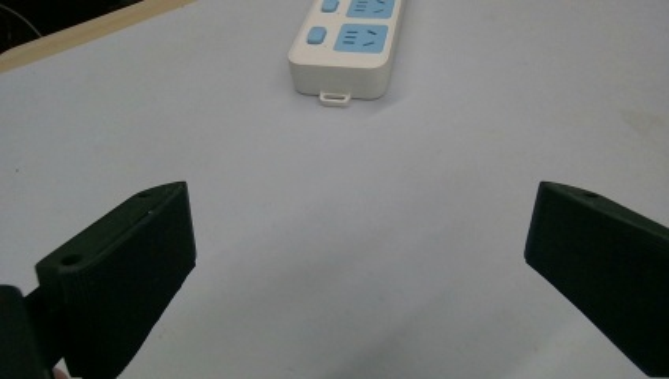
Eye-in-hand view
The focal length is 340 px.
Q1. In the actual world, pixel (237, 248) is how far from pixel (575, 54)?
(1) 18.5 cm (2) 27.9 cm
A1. (2) 27.9 cm

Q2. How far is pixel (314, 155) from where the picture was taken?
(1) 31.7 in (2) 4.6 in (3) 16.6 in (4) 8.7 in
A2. (4) 8.7 in

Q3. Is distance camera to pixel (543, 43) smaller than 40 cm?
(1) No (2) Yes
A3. (2) Yes

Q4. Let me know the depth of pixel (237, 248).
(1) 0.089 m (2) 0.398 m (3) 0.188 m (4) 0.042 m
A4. (3) 0.188 m

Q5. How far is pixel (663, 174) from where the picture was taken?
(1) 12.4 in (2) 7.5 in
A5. (2) 7.5 in

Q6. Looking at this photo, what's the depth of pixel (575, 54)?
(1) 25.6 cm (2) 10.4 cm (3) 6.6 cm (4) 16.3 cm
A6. (1) 25.6 cm

